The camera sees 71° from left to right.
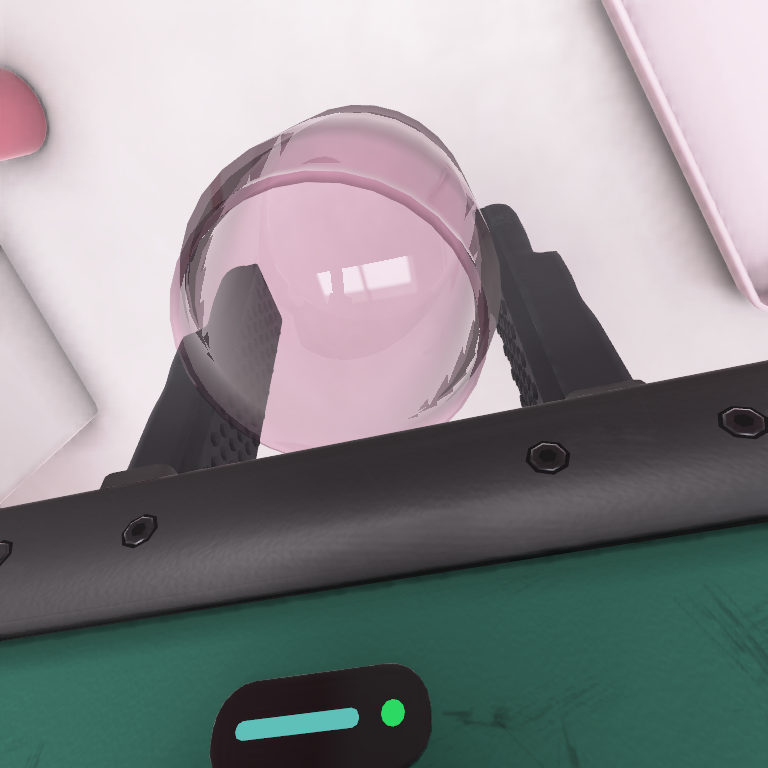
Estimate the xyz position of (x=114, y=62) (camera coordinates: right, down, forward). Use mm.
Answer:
(-164, -195, 324)

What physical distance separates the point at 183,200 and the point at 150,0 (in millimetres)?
111

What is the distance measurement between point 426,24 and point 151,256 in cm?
24.1

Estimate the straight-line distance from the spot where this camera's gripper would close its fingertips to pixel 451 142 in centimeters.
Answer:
20.2

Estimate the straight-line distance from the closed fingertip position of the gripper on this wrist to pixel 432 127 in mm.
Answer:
203

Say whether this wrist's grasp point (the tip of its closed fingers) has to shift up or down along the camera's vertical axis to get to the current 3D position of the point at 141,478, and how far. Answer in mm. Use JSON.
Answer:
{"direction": "down", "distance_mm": 48}

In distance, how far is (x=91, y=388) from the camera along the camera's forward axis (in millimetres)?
472

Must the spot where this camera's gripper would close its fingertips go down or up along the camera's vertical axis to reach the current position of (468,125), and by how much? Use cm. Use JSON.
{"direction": "up", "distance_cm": 11.7}

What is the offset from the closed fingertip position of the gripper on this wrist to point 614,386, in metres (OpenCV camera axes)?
(0.038, 0.033, -0.069)

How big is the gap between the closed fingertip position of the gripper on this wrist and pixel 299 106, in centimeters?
22.0

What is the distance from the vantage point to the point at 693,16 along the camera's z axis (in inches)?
10.29

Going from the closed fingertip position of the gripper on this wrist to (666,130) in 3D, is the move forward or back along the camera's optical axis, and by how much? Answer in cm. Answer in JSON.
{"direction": "forward", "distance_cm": 12.8}

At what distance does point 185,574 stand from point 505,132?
310 mm

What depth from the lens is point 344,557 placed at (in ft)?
0.187

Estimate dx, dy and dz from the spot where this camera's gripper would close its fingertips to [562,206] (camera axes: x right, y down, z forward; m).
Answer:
(0.111, -0.075, 0.172)

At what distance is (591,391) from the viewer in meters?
0.080

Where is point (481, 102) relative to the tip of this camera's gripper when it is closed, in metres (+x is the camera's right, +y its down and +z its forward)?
(0.059, -0.126, 0.151)

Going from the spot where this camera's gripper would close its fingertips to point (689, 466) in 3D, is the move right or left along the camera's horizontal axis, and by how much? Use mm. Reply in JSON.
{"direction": "right", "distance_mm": 35}

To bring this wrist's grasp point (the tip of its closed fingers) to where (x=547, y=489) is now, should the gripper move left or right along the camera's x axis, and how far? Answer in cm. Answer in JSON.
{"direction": "right", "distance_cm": 2.1}

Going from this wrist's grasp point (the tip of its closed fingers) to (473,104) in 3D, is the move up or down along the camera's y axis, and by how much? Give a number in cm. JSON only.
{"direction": "up", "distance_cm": 12.5}
